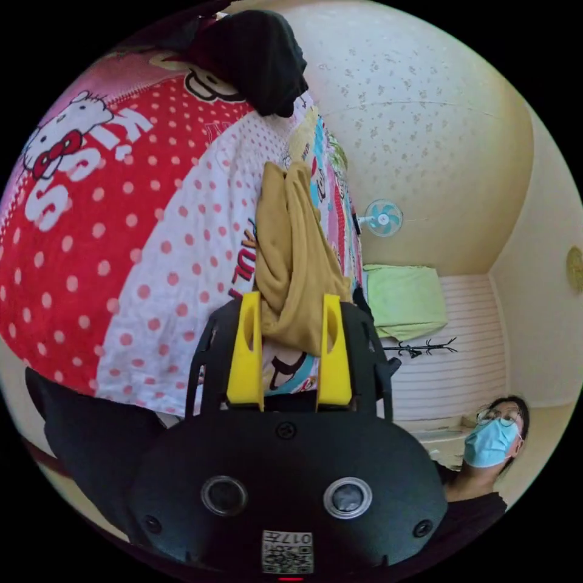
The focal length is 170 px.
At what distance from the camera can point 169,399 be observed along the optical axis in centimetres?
10.7

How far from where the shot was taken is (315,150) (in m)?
0.53

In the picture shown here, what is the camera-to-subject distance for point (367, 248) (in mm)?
2077

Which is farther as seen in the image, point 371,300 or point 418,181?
point 371,300

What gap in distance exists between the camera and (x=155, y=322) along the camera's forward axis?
0.08m

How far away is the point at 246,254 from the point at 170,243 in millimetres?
72

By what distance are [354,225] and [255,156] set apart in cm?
149.9

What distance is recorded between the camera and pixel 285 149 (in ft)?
0.90

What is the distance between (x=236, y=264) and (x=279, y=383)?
0.18 m

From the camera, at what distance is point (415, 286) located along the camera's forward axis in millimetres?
2043

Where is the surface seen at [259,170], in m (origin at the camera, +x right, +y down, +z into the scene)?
(-0.047, -0.171, 0.193)

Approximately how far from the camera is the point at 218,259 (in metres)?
0.12

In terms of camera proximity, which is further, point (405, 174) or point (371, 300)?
point (371, 300)

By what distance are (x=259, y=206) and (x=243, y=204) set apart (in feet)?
0.10

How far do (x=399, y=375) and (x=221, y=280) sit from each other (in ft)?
8.82

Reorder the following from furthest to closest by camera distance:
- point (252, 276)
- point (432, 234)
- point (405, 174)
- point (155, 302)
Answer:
point (432, 234) → point (405, 174) → point (252, 276) → point (155, 302)

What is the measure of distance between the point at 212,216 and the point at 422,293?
2613mm

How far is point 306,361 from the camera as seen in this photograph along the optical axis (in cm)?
28.1

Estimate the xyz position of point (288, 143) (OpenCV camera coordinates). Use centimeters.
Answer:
(-1.3, -34.6, 29.4)

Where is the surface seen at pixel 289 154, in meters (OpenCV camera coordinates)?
(-0.010, -0.307, 0.297)

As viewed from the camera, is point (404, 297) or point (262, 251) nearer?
point (262, 251)

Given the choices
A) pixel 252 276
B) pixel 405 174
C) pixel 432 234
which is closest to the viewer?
pixel 252 276

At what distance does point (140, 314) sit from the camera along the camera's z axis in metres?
0.07
